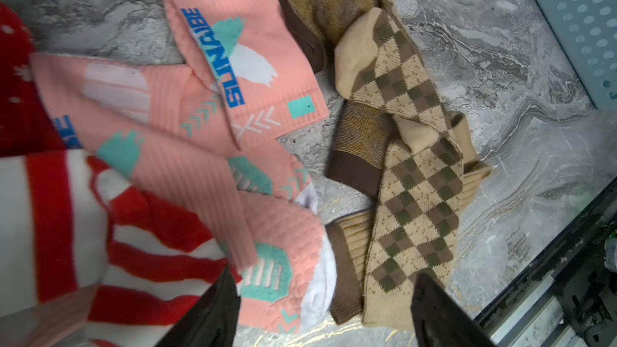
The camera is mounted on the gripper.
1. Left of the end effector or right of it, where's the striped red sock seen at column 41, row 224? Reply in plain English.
Left, that's it.
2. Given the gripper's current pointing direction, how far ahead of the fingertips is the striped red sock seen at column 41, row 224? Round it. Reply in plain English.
About 4 centimeters along the axis.
